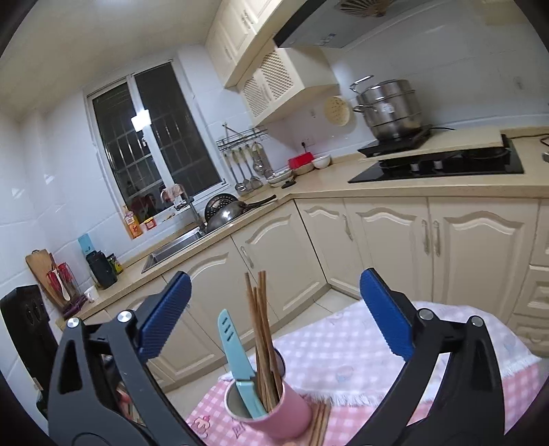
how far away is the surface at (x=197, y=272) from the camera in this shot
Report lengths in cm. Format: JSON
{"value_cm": 102.9}
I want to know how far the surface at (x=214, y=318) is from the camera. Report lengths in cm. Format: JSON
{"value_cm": 107.2}
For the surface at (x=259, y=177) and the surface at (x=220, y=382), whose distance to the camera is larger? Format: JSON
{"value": "surface at (x=259, y=177)"}
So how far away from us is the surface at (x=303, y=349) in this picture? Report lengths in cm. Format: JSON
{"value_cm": 33.1}
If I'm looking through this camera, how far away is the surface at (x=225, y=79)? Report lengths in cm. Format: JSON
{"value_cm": 149.7}
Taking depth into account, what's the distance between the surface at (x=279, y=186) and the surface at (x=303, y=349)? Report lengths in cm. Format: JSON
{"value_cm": 139.0}
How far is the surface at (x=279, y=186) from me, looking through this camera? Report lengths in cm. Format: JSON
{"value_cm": 164.6}
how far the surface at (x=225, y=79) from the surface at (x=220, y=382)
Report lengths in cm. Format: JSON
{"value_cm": 189.8}
